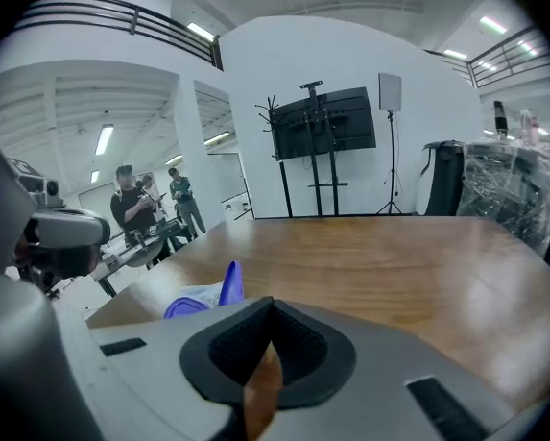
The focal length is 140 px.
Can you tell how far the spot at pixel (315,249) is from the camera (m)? It's about 0.29 metres away.
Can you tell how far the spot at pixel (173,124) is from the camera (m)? It's about 2.49 metres away.
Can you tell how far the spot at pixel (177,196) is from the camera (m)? It's about 2.60 metres away.
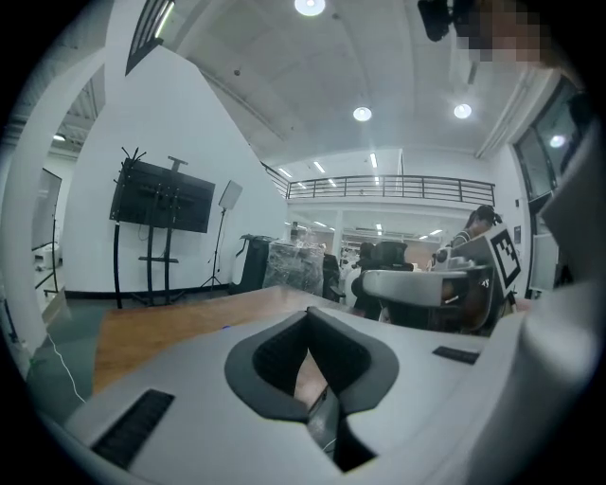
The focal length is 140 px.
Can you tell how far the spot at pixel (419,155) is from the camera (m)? It's about 3.98 metres away.
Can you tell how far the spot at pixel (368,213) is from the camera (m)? It's about 4.54 metres away.
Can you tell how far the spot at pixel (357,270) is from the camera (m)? It's about 1.19 metres away.
